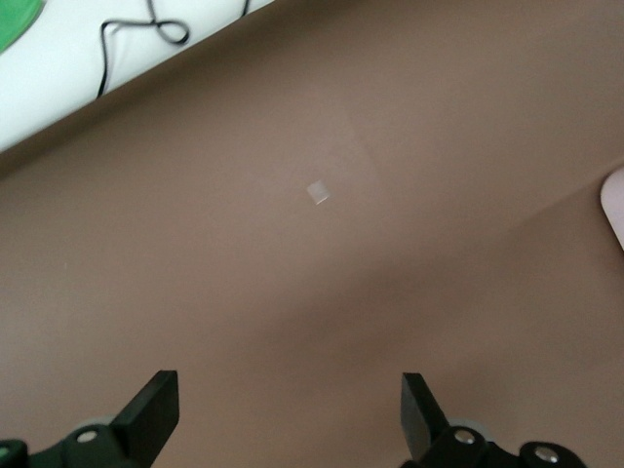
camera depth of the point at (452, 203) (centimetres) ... 56.6
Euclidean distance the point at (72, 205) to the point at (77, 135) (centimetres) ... 10.9
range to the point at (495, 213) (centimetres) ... 56.5
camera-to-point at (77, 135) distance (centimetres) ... 57.9
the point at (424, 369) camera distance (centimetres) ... 59.1
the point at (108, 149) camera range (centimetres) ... 57.9
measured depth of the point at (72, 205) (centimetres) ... 59.0
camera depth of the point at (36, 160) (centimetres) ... 58.6
